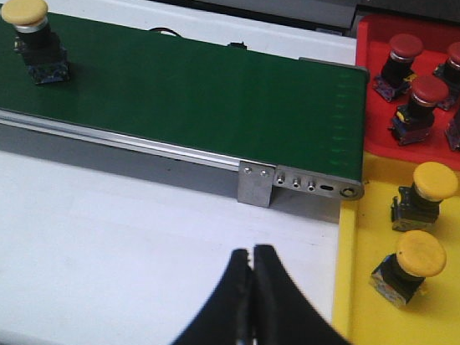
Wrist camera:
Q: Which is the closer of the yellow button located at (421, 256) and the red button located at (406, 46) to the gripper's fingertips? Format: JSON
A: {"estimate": "yellow button"}
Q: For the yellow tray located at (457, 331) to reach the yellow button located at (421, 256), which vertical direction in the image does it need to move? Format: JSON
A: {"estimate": "up"}
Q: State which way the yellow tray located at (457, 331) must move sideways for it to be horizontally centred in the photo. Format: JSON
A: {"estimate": "left"}
